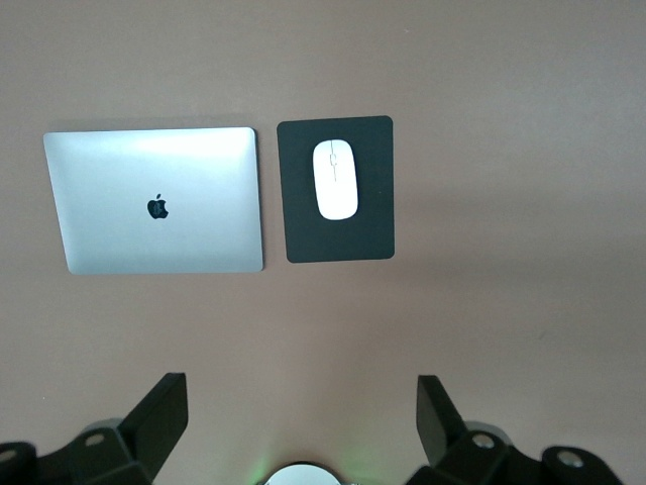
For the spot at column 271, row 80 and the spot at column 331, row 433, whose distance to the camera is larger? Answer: The spot at column 331, row 433.
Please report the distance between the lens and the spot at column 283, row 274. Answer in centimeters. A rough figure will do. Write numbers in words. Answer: Sixty-one centimetres.
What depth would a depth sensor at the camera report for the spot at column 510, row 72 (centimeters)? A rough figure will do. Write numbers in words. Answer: Fifty-three centimetres.
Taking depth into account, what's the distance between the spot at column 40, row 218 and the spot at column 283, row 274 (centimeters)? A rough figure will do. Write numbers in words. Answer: Thirty-seven centimetres.
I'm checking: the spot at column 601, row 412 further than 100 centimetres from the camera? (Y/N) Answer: N.
